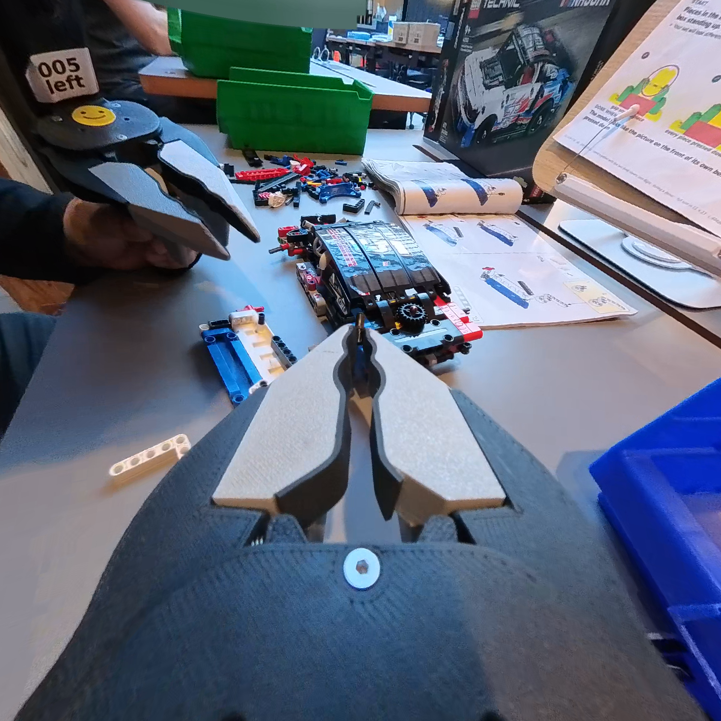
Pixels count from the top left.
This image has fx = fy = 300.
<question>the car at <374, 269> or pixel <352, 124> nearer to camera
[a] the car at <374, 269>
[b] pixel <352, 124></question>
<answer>a</answer>
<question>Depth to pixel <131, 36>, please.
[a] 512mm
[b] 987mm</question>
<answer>b</answer>
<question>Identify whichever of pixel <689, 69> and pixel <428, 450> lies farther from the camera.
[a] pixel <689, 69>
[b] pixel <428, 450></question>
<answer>a</answer>
